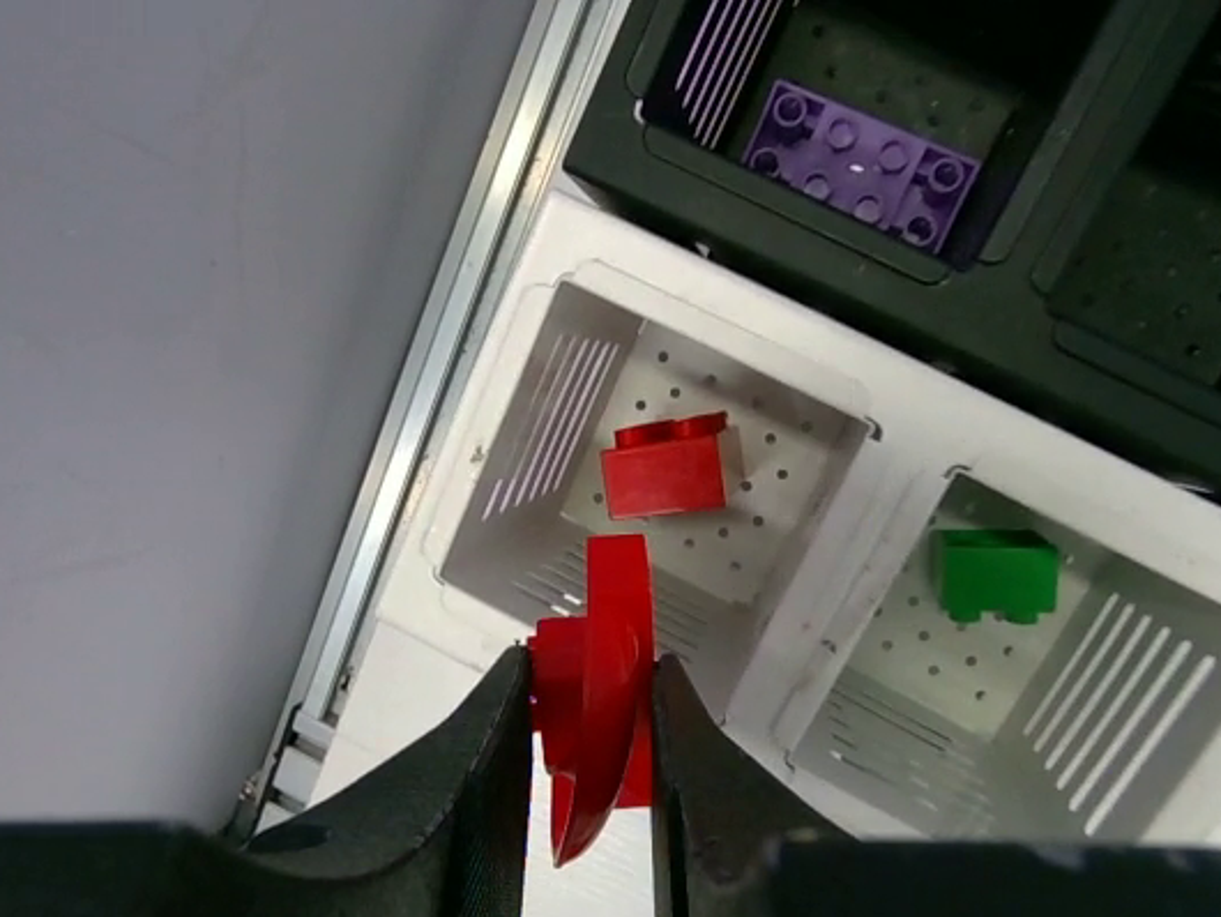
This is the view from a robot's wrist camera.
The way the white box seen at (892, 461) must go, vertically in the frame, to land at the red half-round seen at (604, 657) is down.
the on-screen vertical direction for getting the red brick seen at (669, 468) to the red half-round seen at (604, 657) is down
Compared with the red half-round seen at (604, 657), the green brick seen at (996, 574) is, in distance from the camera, farther.
